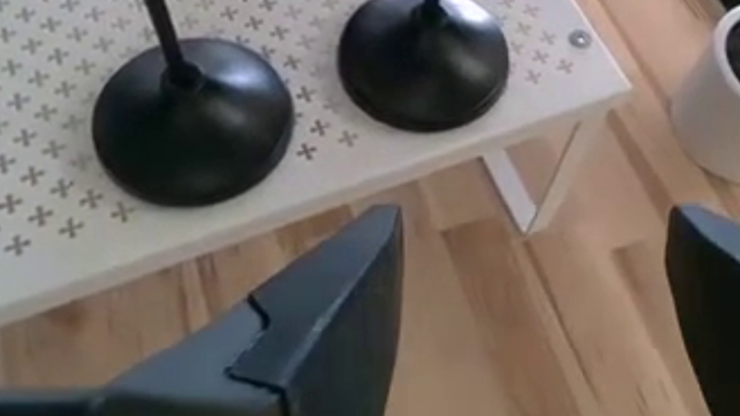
How far is the black candle stick holder at (x=423, y=57) from me, looking through this camera? (Unit: centimeters) A rough figure will do.
Answer:
roughly 28 cm
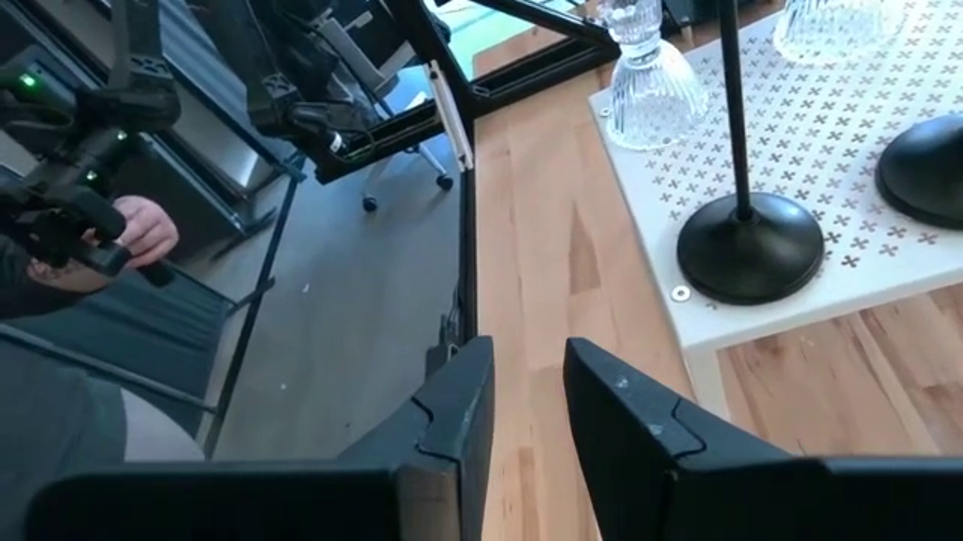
How far is the black candle stick holder at (x=750, y=247) from me, looking through this camera? (Unit: centimeters) A rough figure will do.
Answer:
roughly 24 cm
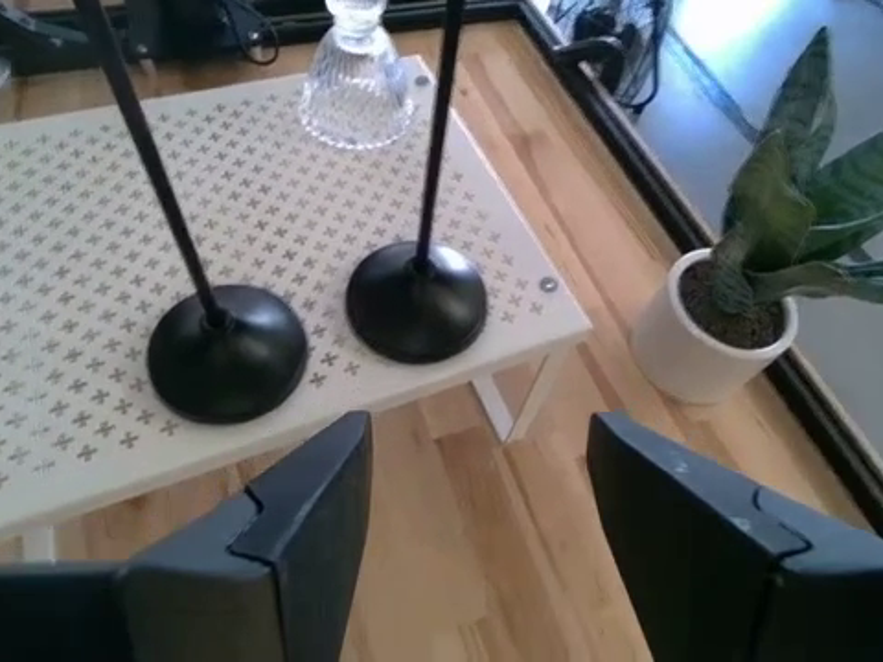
How far is the black candle stick holder at (x=229, y=342) from me, looking through this camera? (Unit: centimeters) A rough figure will do.
Answer:
roughly 25 cm
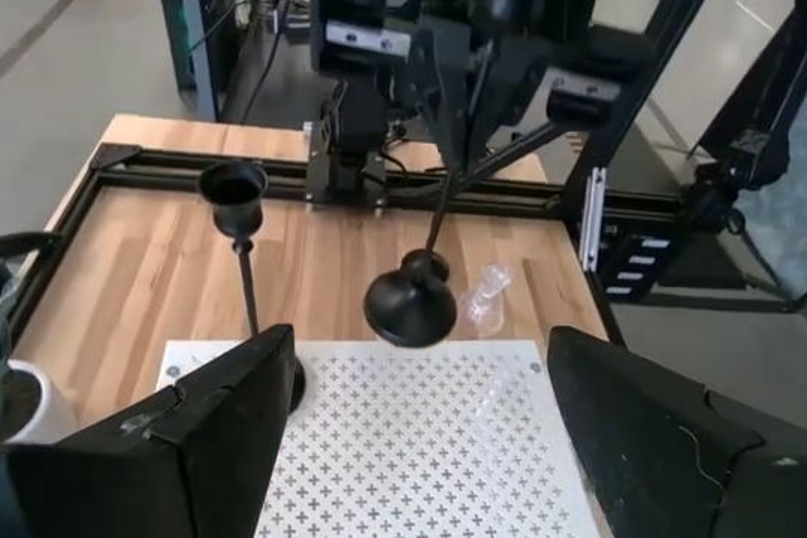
How far is the dark candle holder at (x=233, y=181) from me, looking through this camera? (Unit: centimeters) A rough figure will do.
Answer:
roughly 23 cm
